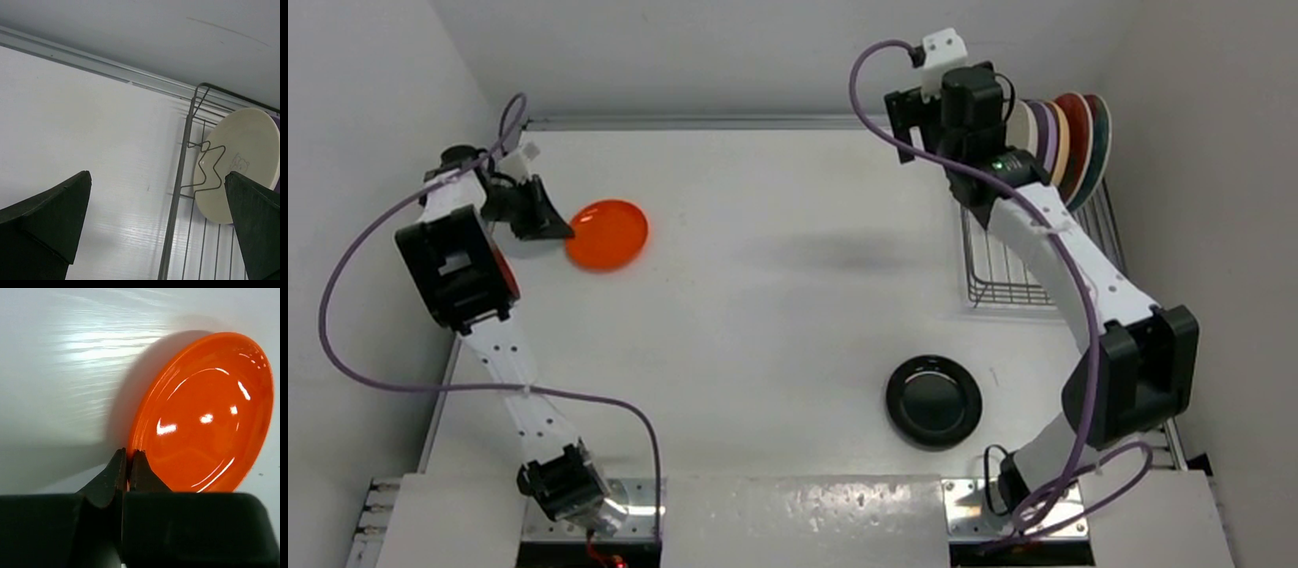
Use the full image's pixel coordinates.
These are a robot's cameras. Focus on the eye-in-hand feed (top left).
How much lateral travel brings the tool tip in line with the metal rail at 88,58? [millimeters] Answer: 151 millimeters left, more or less.
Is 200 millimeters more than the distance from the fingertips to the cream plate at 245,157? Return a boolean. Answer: false
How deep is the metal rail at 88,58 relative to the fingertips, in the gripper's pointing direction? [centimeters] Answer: Around 37.6 centimeters to go.
